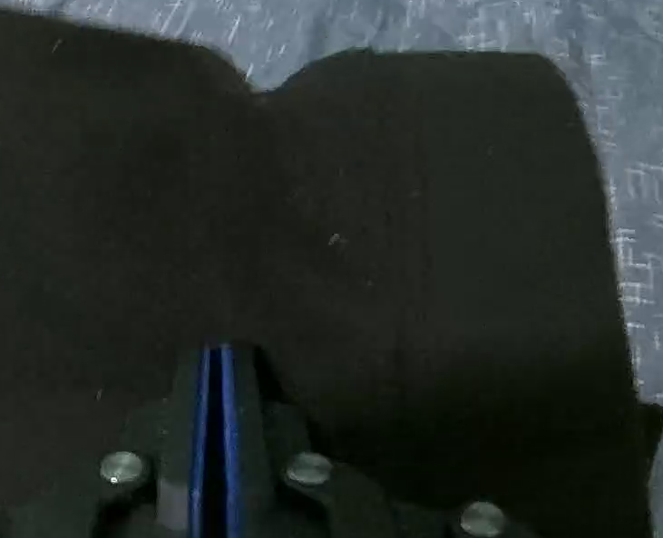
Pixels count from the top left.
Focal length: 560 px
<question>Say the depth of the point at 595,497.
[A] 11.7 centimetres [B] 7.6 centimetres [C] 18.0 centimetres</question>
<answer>[A]</answer>
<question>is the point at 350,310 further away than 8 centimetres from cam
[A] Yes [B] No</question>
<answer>[A]</answer>
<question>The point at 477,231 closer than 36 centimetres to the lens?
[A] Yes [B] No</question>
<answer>[A]</answer>
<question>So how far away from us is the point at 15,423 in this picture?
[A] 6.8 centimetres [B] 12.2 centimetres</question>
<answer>[B]</answer>
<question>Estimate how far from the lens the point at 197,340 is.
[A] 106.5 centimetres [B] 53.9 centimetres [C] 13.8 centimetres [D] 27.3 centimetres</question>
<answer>[C]</answer>
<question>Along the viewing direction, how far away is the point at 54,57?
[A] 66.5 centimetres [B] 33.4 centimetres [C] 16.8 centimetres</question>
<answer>[C]</answer>
